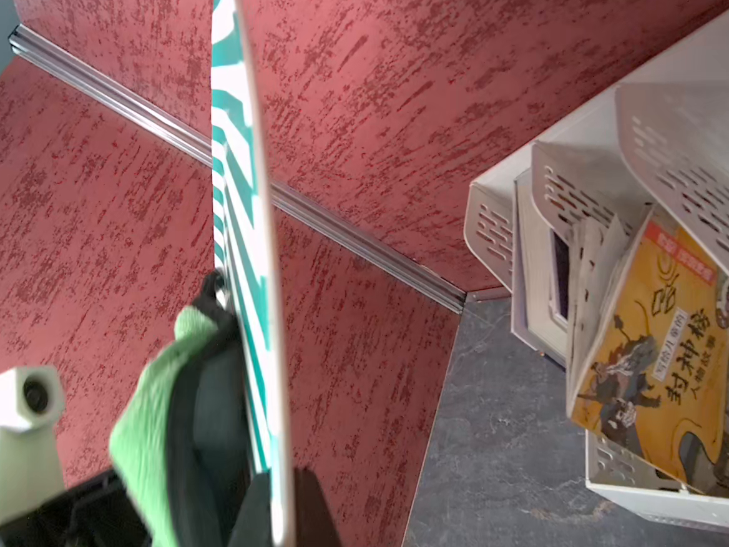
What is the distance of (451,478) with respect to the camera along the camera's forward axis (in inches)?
29.22

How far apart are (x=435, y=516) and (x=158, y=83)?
79.7 centimetres

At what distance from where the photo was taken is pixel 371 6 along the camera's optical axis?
41.4cm

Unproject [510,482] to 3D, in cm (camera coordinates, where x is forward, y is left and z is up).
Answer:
(65.6, -19.3, -27.1)

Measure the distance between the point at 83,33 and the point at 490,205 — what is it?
63.3 centimetres

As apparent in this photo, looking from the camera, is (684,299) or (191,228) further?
(191,228)

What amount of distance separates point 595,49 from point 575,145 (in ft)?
0.27

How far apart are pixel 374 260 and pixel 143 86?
0.53 metres

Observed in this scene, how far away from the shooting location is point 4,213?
1.863ft

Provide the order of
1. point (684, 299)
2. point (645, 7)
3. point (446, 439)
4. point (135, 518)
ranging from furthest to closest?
point (446, 439) > point (684, 299) > point (645, 7) > point (135, 518)

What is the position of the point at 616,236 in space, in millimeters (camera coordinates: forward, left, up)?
(397, -200, 30)

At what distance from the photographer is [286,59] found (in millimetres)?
502

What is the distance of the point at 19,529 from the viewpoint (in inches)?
6.40

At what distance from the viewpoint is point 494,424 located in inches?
28.38

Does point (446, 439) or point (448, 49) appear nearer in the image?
point (448, 49)

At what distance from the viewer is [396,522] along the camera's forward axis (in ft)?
2.73

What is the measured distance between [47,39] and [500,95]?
70.5 centimetres

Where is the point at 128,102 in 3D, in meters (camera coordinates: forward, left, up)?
(0.666, 0.419, 0.284)

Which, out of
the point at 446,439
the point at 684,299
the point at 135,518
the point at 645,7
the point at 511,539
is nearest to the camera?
the point at 135,518

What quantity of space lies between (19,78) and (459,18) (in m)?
0.70

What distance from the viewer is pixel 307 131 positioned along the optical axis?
2.043 feet

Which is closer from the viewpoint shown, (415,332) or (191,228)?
(191,228)

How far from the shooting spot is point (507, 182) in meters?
0.51
